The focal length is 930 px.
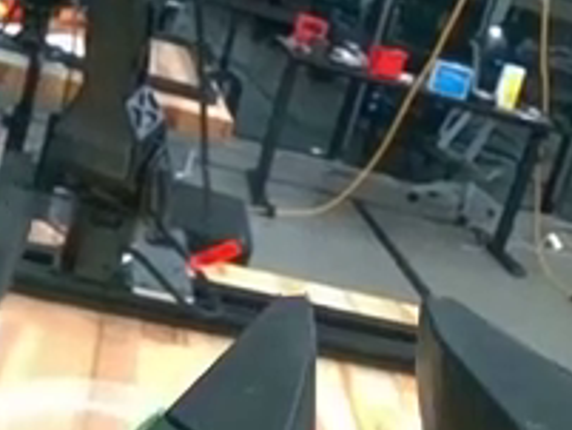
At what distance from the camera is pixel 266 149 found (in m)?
4.427

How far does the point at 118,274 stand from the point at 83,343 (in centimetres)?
8.9

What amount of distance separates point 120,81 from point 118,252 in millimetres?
145

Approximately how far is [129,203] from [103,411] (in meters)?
0.250

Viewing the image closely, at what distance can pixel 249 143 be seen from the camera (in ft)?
15.498

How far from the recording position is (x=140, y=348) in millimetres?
705

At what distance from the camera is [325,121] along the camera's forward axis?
4680mm

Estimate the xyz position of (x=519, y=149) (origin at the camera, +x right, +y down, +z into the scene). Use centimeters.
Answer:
(119.7, -33.9, 474.0)

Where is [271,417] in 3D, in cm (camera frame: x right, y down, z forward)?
(-0.1, 1.6, 7.6)

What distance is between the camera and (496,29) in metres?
4.644

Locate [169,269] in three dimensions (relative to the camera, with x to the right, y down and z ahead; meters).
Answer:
(-0.097, 0.044, 0.777)

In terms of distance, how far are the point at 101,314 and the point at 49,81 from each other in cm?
100.7

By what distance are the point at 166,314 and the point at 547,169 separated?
4356 millimetres

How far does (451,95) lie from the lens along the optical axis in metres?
4.294

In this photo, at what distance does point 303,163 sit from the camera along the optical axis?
15.296ft

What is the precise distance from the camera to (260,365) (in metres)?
0.086

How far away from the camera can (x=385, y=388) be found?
758 millimetres

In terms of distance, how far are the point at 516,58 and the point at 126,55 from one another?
4314 millimetres
